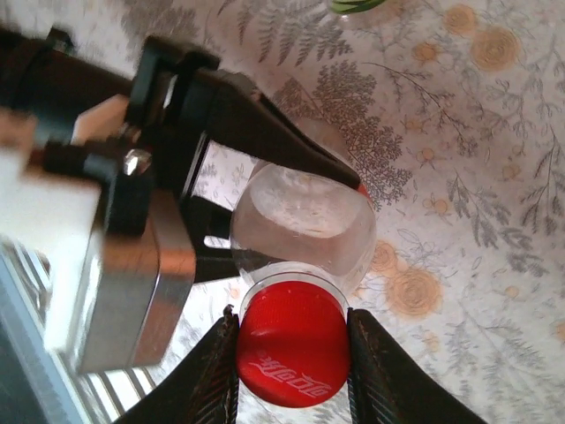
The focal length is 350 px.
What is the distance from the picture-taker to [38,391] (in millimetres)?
367

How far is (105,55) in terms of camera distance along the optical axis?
378 millimetres

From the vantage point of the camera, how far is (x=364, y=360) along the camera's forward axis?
0.247ft

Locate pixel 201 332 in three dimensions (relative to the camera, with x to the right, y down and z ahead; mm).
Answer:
(-80, 115, 336)

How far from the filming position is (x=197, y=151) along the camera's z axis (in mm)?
129

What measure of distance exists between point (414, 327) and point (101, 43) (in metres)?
0.436

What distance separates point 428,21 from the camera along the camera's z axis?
1.002 ft

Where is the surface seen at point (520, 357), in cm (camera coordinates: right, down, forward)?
(19.1, 11.5, 27.5)

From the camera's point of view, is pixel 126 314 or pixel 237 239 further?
pixel 237 239

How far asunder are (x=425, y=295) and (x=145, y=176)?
277 mm

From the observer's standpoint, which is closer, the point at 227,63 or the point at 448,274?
the point at 448,274

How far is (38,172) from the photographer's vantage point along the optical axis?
0.220ft

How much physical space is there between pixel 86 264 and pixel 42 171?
0.022 m

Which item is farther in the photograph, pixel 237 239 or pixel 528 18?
pixel 528 18

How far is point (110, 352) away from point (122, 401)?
1.076 feet

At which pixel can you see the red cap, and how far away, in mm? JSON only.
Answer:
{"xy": [291, 340], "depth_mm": 82}

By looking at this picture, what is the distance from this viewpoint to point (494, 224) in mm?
285

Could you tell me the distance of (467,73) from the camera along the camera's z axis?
29.6 cm
